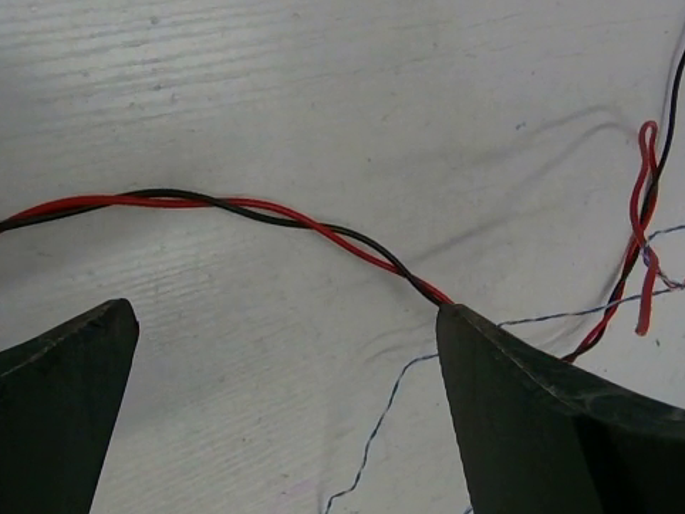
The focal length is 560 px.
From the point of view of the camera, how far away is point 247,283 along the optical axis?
237 millimetres

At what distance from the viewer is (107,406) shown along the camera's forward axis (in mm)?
130

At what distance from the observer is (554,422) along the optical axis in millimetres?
82

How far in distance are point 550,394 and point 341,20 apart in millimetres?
189

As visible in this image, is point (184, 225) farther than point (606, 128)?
No

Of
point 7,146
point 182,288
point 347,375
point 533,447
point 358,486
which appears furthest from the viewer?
point 358,486

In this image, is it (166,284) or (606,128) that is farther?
(606,128)

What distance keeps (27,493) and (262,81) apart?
0.169m

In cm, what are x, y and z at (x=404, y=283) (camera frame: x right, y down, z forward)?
(3.1, 1.3, 28.5)

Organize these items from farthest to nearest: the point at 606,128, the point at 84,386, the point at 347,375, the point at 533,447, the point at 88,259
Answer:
the point at 606,128 > the point at 347,375 > the point at 88,259 > the point at 84,386 > the point at 533,447

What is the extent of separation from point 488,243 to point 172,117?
0.600 feet

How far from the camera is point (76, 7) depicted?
178 mm

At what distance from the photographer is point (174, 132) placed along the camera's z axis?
0.673 ft

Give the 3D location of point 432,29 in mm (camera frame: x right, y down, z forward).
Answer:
(41, -104, 256)

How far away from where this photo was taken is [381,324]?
0.283 metres

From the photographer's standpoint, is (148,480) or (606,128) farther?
(606,128)

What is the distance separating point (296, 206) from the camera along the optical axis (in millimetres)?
241

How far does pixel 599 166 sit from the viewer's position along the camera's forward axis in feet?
1.130

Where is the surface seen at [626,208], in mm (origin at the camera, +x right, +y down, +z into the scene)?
(182, -32, 369)

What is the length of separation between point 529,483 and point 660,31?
34.5 cm

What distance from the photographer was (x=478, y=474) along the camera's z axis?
119 mm

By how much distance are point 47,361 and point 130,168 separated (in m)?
0.115

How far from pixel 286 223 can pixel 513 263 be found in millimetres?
149
